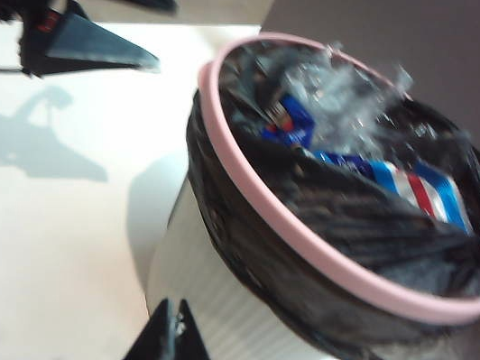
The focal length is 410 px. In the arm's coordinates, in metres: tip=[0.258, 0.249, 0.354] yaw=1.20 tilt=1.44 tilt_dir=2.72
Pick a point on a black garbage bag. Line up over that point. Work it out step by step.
Black garbage bag: at (423, 253)
Spot straight below the gripper: below the image
Gap right in the image ~ 0.158 m
Gap up in the image ~ 0.091 m
Image right, in the arm's axes = (cos(yaw), sin(yaw)) = (cos(1.20), sin(1.20)) = (0.362, 0.932)
Image up, in the arm's axes = (-sin(yaw), cos(yaw)) = (-0.932, 0.362)
Move = gap right * image right + gap up * image up = 0.158 * (0.362, 0.932) + 0.091 * (-0.932, 0.362) = (-0.028, 0.180) m
New position = tip + move = (0.258, 0.249) + (-0.028, 0.180) = (0.230, 0.429) m
Distance to move = sqrt((-0.028)**2 + 0.180**2) = 0.182 m
Lined up before the move (within 0.02 m)? 0.182 >= 0.02, so no
